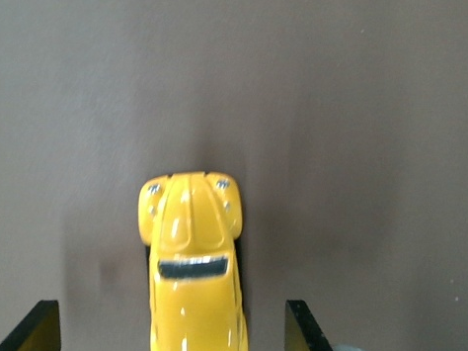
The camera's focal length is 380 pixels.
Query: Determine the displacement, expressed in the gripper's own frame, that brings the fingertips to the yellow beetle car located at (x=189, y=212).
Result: Right 0.7 cm / up 4.0 cm / forward 0.5 cm.
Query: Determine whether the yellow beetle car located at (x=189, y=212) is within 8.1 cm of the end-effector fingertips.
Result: Yes.
